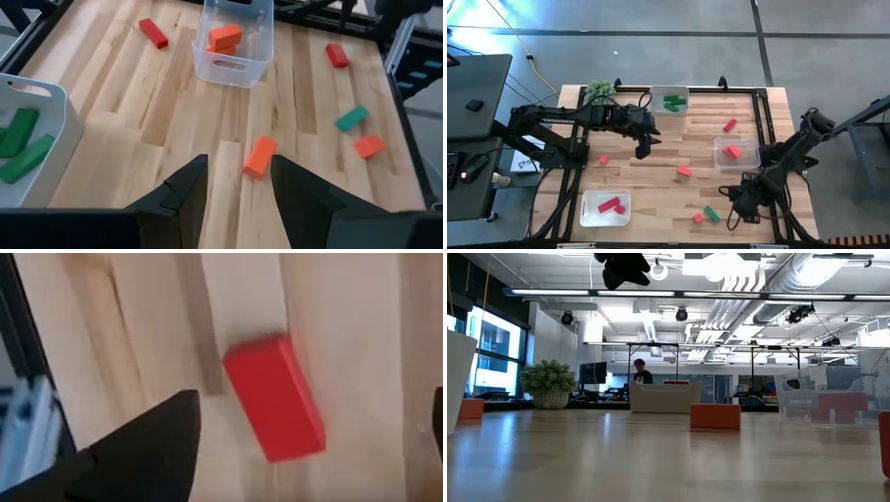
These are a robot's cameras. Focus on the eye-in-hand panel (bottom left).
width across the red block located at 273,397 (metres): 0.03
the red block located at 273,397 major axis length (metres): 0.06
